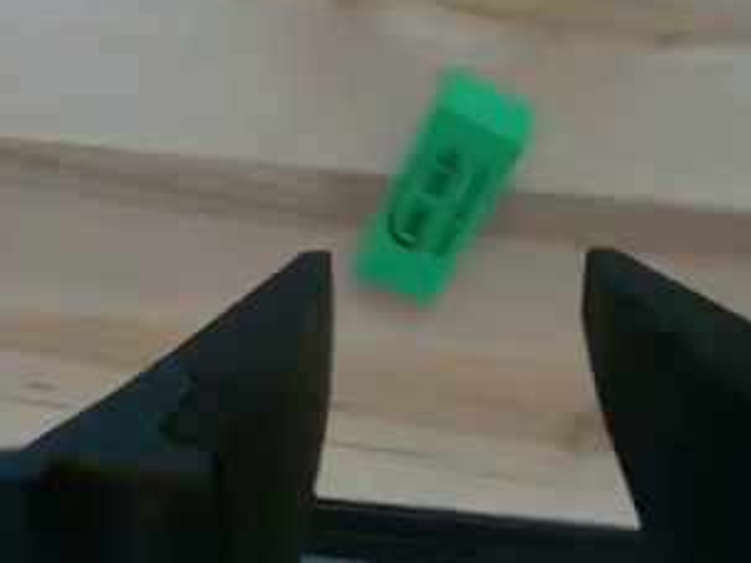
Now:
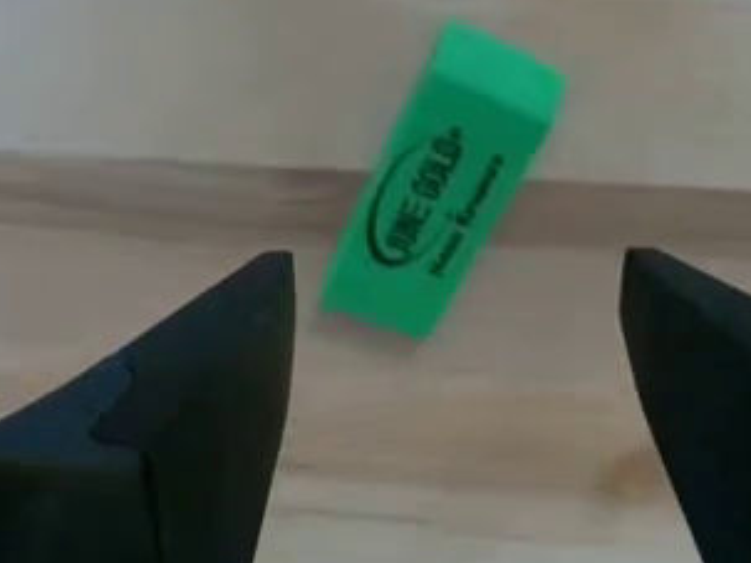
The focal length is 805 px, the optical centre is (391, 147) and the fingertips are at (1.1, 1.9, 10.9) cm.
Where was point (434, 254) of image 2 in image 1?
[438, 240]
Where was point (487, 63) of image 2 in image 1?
[480, 101]
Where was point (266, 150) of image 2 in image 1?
[318, 157]
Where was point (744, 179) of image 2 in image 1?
[676, 194]
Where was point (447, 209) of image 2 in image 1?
[447, 206]
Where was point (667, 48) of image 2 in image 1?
[617, 96]
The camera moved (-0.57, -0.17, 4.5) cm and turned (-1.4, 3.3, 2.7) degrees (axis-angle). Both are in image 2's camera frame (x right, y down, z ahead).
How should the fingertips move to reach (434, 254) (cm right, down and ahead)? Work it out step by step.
Match in image 1: (438, 240)
Lens distortion: small
With the camera's turn undone = (438, 240) rotated by (1.4, -3.3, -2.7) degrees = (395, 219)
Parallax in x = 395 - 434 = -39 px
Pixels from centre = 395 - 391 = 4 px
Depth = (focal length · move right - pixels from centre · move ahead) / parallax = (805 · (-0.57) - 4 · 4.5) / (-39) = (-458.85 - 18) / (-39) = -476.85 / (-39) = 12.2 cm
Right of the camera = (x - centre x) · depth / focal length = (434 - 391) · 12.2 / 805 = 0.7 cm
Down from the camera = (y - centre y) · depth / focal length = (254 - 147) · 12.2 / 805 = 1.6 cm
From the fingertips = (right, down, depth) - fingertips = (0.7, 1.6, 12.2) - (1.1, 1.9, 10.9) = (-0.4, -0.3, 1.3) cm
Between the fingers? maybe
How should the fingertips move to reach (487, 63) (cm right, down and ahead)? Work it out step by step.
Match in image 1: (480, 101)
Lens distortion: small
With the camera's turn undone = (480, 101) rotated by (1.4, -3.3, -2.7) degrees = (431, 78)
Parallax in x = 431 - 487 = -56 px
Pixels from centre = 431 - 391 = 40 px
Depth = (focal length · move right - pixels from centre · move ahead) / parallax = (805 · (-0.57) - 40 · 4.5) / (-56) = (-458.85 - 180) / (-56) = -638.85 / (-56) = 11.4 cm
Right of the camera = (x - centre x) · depth / focal length = (487 - 391) · 11.4 / 805 = 1.4 cm
Down from the camera = (y - centre y) · depth / focal length = (63 - 147) · 11.4 / 805 = -1.2 cm
From the fingertips = (right, down, depth) - fingertips = (1.4, -1.2, 11.4) - (1.1, 1.9, 10.9) = (0.3, -3.1, 0.5) cm
Between the fingers? no
